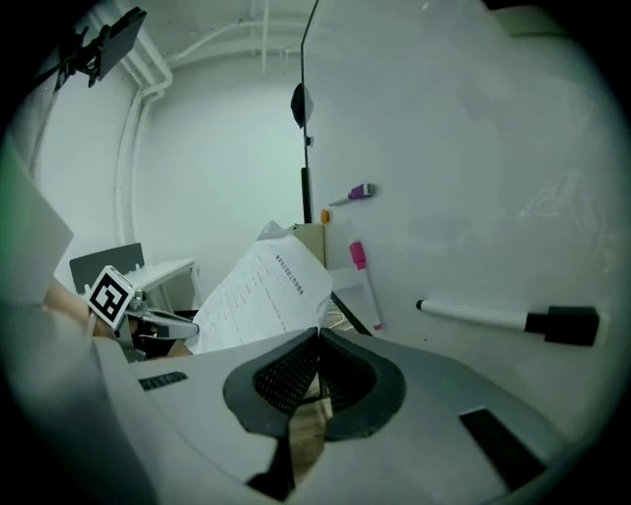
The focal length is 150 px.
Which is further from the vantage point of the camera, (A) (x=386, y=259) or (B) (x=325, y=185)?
(B) (x=325, y=185)

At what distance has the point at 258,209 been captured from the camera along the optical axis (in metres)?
1.542

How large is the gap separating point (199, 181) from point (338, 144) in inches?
71.57

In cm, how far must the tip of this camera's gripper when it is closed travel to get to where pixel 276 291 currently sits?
7.3

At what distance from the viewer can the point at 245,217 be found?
152.8 centimetres

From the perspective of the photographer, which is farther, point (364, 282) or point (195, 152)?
point (195, 152)

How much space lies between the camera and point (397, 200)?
0.115 meters

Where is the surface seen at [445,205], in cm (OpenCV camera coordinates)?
(8.1, -3.1, 7.6)

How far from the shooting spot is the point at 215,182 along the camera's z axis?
134.2cm

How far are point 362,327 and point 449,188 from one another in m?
0.199

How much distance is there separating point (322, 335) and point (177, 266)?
5.633 feet

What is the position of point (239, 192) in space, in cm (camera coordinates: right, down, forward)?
(-84.4, -66.5, 144.1)

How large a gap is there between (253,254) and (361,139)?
7.99 inches

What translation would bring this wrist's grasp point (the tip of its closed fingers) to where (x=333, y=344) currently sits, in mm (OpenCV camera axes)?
(17, 3, -23)

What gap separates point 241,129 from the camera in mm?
1254

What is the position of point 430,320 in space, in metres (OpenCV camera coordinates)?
(0.088, 0.051, 0.095)

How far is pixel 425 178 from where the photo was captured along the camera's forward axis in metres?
0.085

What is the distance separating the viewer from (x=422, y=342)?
0.333 feet

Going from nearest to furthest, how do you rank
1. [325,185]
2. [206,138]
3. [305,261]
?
1. [305,261]
2. [325,185]
3. [206,138]

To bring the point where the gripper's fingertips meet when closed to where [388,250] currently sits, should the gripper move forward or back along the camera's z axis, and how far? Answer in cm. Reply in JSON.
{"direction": "forward", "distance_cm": 3.0}

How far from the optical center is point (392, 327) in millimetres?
139

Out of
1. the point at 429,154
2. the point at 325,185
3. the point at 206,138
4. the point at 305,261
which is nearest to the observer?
the point at 429,154

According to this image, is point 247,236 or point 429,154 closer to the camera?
point 429,154

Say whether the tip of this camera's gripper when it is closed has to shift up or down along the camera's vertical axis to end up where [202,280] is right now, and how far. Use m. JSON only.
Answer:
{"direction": "down", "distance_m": 0.268}

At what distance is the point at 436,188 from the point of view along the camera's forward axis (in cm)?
7.9

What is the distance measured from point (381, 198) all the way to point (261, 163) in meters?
1.717

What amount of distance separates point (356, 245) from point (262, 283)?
12.7 cm
